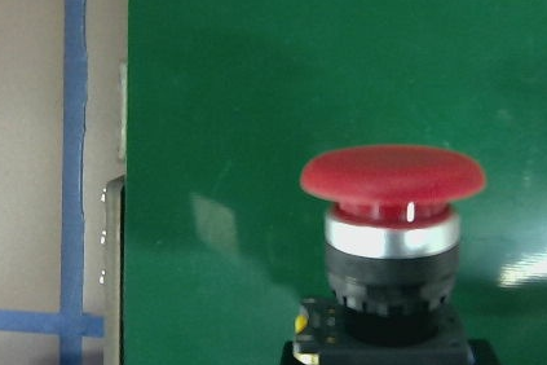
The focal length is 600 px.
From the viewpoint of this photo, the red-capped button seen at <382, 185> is 13cm away.
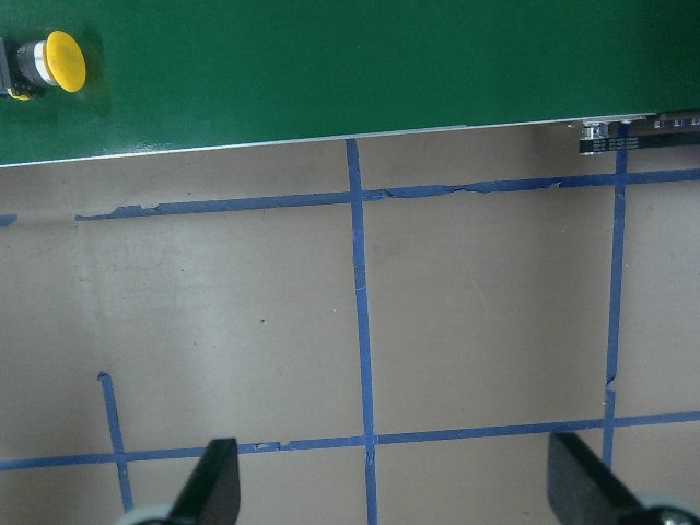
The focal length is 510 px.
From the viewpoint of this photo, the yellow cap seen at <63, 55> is 34cm away.
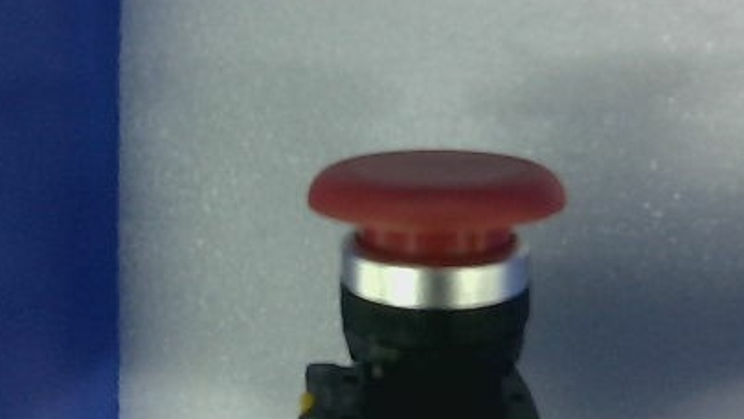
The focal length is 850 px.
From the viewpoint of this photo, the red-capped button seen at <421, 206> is 12cm away.
